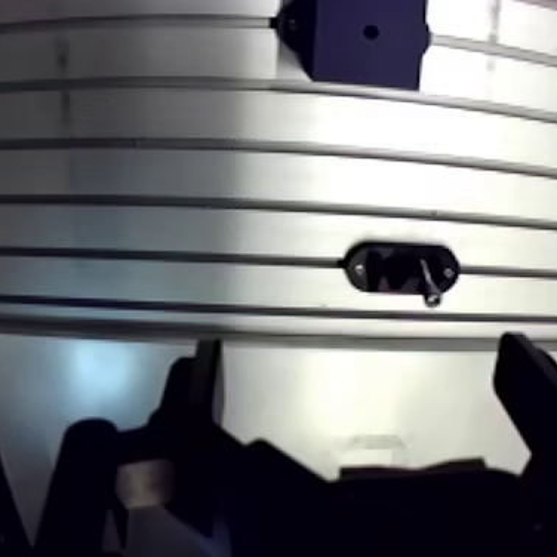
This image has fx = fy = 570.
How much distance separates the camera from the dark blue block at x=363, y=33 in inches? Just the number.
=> 13.5
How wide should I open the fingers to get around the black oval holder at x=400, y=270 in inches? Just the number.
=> 1.8
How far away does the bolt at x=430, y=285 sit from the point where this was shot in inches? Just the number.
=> 18.1
